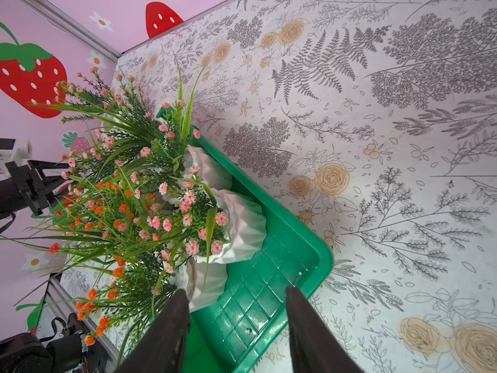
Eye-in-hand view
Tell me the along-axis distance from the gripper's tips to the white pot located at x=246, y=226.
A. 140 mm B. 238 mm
A
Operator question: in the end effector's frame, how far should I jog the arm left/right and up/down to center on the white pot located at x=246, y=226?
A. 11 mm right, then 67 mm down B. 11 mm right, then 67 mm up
A
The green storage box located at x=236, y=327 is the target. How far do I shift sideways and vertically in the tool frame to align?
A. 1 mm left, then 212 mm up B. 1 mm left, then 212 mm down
B
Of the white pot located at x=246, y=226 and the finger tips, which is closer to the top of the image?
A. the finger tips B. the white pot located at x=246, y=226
B
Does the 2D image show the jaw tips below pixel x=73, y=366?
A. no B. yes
A
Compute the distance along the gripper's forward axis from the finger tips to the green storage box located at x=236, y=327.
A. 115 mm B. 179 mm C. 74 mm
A
